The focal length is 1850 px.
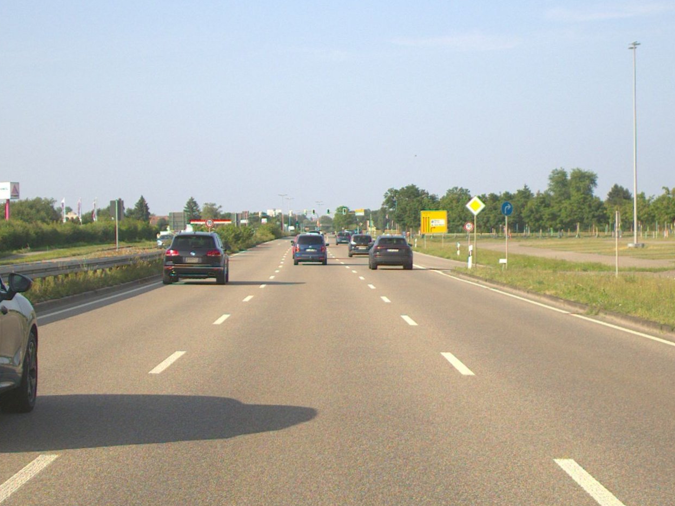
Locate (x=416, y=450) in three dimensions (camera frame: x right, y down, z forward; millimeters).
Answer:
(570, 1414, 13345)

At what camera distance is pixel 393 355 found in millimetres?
23930

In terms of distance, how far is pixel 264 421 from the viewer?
15.4 meters

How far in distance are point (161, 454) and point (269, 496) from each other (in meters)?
2.09

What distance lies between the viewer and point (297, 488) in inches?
445

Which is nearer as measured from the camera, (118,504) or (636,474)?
(118,504)

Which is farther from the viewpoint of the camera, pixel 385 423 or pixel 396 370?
pixel 396 370

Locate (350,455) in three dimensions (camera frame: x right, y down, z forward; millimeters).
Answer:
(89, 1410, 12929)

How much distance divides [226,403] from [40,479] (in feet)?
17.8

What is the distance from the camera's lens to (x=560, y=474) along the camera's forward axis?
478 inches

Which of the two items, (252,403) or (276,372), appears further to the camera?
(276,372)

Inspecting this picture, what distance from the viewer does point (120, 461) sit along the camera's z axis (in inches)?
488

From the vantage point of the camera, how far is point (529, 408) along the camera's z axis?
55.3 ft

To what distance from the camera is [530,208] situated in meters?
76.5

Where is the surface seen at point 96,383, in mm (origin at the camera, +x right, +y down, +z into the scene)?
(-2490, 1338, 19093)

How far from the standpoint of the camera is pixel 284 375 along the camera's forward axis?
20.3 metres

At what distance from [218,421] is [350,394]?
3000 millimetres

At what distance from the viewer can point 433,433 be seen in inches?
572

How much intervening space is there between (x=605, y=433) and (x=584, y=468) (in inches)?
83.4

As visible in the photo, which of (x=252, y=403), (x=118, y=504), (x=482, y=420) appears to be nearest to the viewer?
(x=118, y=504)

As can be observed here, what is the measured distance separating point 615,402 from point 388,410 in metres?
2.48

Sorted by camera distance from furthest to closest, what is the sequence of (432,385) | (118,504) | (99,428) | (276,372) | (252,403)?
(276,372)
(432,385)
(252,403)
(99,428)
(118,504)

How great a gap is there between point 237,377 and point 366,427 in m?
5.13
